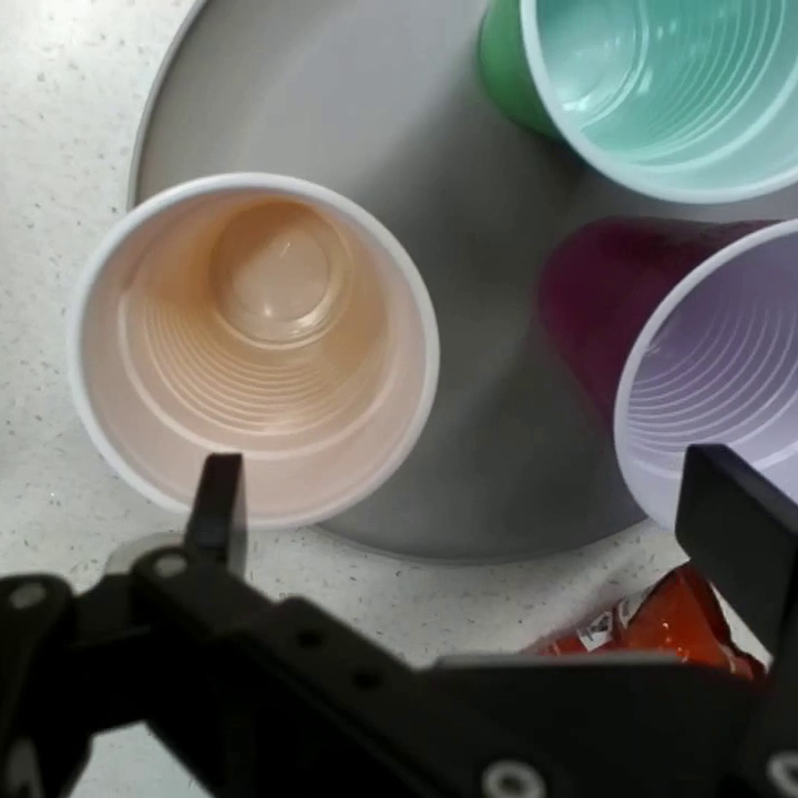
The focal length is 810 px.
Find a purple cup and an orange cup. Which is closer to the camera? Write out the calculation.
Purple cup: at (791, 345), depth ≈ 25.2 cm
Orange cup: at (259, 354), depth ≈ 29.8 cm
Comparison: 25.2 < 29.8
Closer: purple cup
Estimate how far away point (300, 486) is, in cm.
22.5
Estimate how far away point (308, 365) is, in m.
0.290
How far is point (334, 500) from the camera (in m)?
0.213
